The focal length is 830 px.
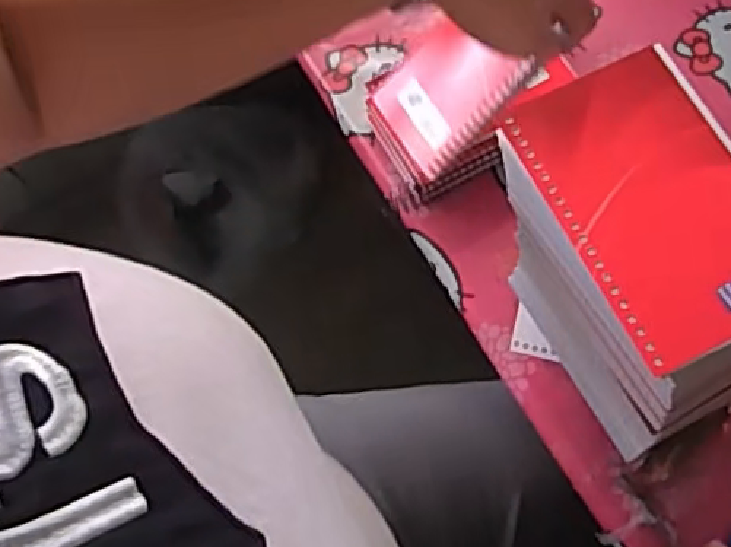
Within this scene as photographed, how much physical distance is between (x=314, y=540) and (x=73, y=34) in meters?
0.25

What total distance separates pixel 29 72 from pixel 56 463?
0.752 ft

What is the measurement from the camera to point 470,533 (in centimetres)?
52.5

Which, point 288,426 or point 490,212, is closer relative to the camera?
point 288,426

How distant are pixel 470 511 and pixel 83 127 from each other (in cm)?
31.8

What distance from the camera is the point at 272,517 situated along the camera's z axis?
0.26m

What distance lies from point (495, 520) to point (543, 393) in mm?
86

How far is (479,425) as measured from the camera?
0.57 meters

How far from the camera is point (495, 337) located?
55.7 cm

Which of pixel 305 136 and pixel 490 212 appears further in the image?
pixel 305 136

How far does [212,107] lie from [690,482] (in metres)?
1.01

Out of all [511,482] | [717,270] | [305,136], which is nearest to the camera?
[717,270]

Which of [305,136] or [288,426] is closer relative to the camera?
[288,426]

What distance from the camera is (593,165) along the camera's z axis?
0.33 metres

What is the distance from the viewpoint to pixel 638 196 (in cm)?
32.6

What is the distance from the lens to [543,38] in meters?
0.45

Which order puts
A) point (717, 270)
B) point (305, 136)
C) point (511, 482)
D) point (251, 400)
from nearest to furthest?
1. point (251, 400)
2. point (717, 270)
3. point (511, 482)
4. point (305, 136)

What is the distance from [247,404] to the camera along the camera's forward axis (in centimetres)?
28.1

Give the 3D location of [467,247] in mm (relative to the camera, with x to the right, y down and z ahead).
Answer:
(73, -18, 578)

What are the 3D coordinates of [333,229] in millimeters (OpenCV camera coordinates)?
(-46, -71, 1368)

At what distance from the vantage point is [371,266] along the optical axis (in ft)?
4.51

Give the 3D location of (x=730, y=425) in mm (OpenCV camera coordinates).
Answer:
(233, 98, 503)

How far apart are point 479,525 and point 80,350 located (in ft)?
1.11
